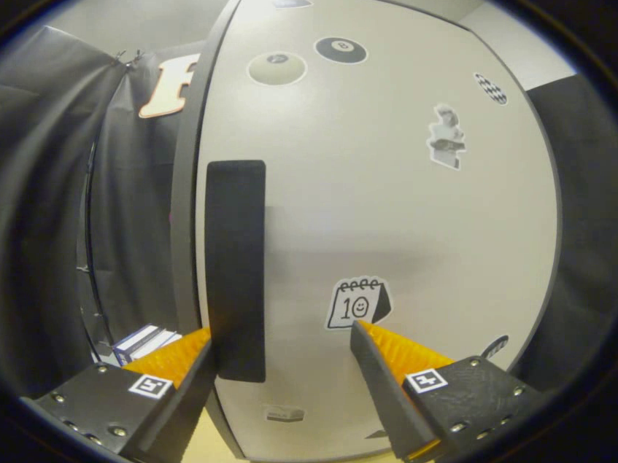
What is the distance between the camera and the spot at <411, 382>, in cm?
6.8
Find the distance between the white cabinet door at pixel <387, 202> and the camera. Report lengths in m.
0.142
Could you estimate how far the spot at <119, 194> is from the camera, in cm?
48.6
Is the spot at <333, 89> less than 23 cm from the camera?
Yes
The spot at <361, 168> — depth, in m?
0.140
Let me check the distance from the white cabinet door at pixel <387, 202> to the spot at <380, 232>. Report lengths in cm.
2.2
